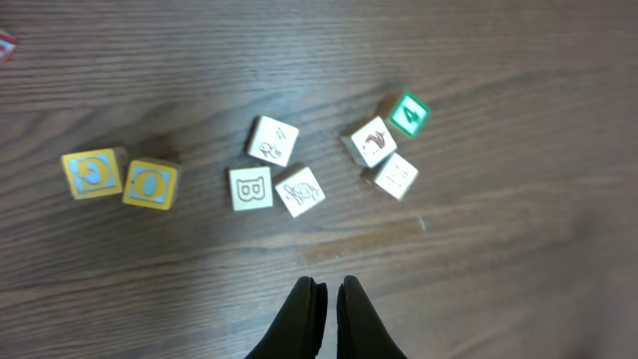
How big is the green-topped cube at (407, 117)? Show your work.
Physical size: about 2.9 cm
Edge pixels: (400, 129), (419, 100)
Size in the image = sqrt((419 - 400)^2 + (129 - 100)^2) = 35 px
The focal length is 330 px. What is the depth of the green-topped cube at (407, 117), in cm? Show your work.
Distance = focal length * physical size / size in the image = 330 * 2.9 / 35 = 27.3 cm
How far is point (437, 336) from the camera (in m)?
0.347
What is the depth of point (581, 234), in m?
0.385
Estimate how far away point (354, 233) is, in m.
0.302
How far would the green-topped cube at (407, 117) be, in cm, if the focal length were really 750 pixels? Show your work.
Distance = focal length * physical size / size in the image = 750 * 2.9 / 35 = 62.1 cm
